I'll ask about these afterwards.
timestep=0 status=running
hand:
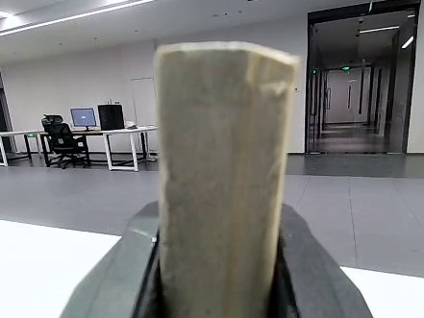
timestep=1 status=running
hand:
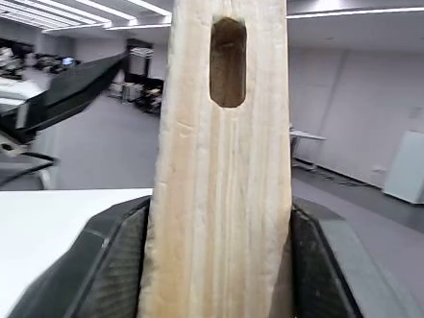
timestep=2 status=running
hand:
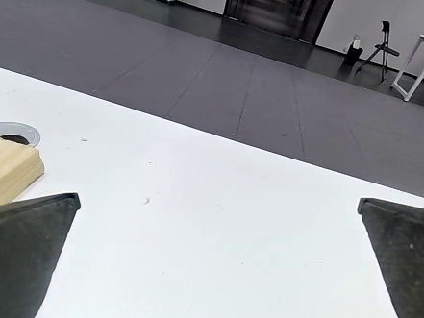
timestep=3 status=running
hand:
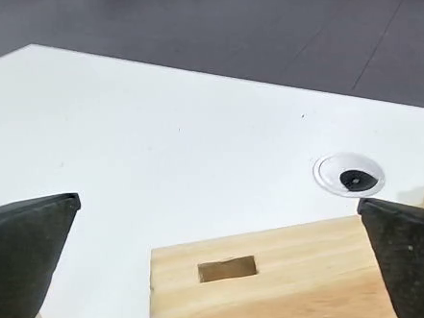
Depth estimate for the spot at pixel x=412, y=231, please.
6.6 centimeters

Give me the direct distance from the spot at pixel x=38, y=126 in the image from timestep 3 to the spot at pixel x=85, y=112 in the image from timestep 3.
5.9 centimeters

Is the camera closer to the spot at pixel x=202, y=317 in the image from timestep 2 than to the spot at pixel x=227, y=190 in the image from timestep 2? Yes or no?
yes

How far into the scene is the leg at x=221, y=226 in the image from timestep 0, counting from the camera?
5.9 centimeters

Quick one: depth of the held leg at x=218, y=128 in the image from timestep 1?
8.5 centimeters

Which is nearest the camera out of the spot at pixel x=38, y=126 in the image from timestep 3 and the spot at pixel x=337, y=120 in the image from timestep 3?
the spot at pixel x=337, y=120 in the image from timestep 3

